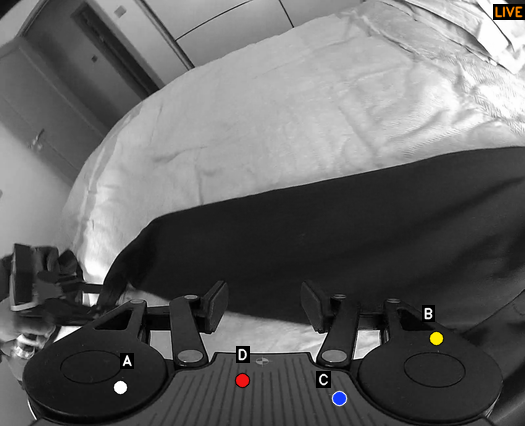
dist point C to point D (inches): 0.9
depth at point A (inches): 1.6
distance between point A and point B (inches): 3.4
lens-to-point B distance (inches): 2.2
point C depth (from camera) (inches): 1.7
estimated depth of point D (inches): 1.9
